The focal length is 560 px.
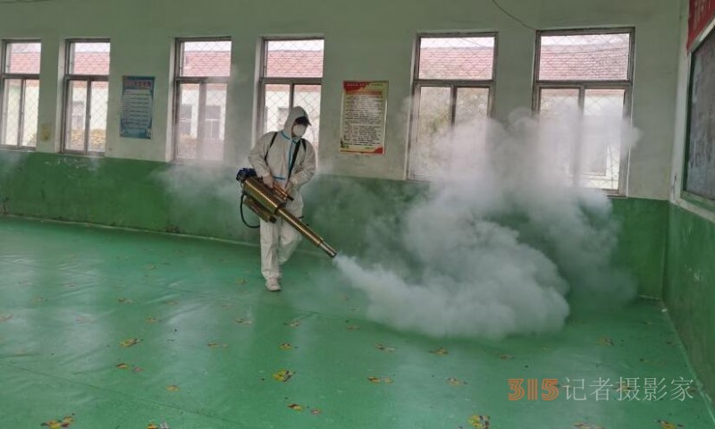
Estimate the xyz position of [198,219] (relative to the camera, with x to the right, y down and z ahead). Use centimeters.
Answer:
(-216, 7, 766)

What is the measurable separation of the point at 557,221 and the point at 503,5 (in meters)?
2.38

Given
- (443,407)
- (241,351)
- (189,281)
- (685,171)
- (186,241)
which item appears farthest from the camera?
(186,241)

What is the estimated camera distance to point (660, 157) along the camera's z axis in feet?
18.0

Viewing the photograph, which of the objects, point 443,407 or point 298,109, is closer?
point 443,407

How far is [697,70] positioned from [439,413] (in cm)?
333

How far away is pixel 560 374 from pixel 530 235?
269 cm

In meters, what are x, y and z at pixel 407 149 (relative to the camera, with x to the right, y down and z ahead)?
(0.59, -0.76, 6.55)

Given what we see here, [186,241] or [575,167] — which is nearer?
[575,167]

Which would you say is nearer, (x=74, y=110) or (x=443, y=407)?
(x=443, y=407)

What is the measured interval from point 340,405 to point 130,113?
6445mm

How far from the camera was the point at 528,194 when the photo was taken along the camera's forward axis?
5.88 m

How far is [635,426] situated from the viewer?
8.96 feet

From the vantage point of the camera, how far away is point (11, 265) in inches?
219

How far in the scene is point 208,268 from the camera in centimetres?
597

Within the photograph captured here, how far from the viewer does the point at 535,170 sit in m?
5.85

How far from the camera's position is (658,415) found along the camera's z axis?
2.88m

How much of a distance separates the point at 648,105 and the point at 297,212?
3575 millimetres

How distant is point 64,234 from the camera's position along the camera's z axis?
296 inches

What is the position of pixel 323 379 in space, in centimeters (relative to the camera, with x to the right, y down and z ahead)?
(-19, 93, 316)

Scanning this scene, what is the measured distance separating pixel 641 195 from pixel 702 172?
1.88 meters

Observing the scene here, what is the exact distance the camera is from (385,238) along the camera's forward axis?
21.7 ft

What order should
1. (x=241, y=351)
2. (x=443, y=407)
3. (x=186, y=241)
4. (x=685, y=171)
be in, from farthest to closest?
(x=186, y=241)
(x=685, y=171)
(x=241, y=351)
(x=443, y=407)
